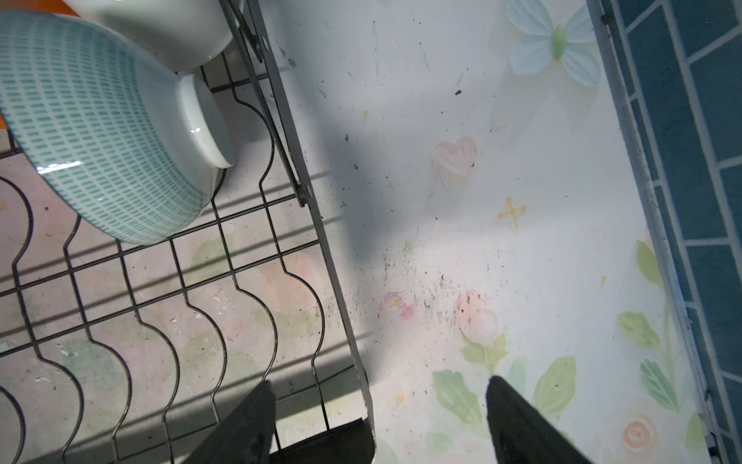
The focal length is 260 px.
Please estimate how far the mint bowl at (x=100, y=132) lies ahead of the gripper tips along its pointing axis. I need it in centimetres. ~6.0 centimetres.
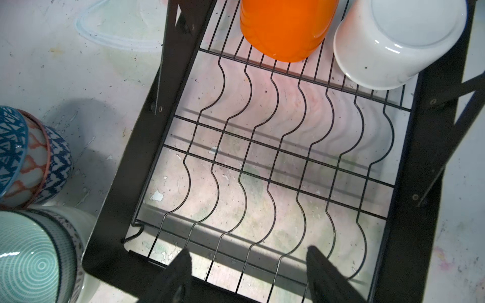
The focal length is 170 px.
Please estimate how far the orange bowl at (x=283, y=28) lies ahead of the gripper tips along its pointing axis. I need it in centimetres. ~16.0 centimetres.
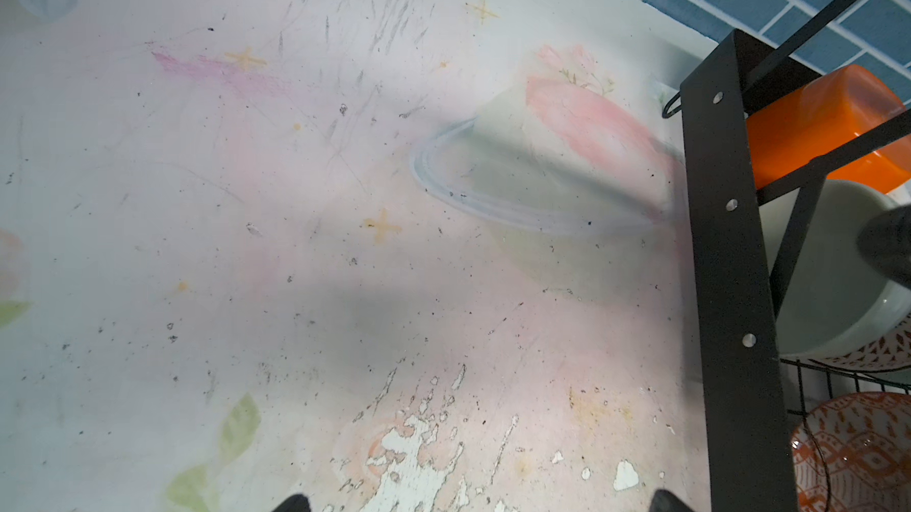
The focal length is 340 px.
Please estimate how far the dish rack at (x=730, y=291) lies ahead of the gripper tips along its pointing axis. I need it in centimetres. ~16.1 centimetres.
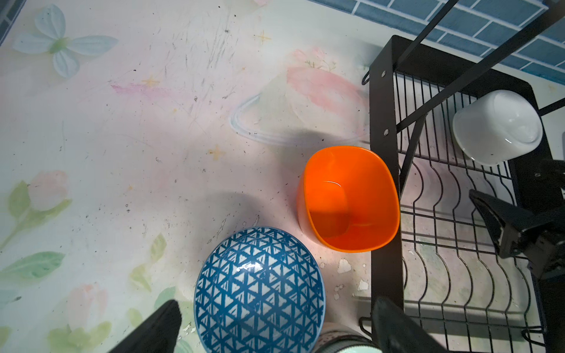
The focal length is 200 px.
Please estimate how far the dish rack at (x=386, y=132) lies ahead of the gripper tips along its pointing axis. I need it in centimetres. ~21.2 centimetres.
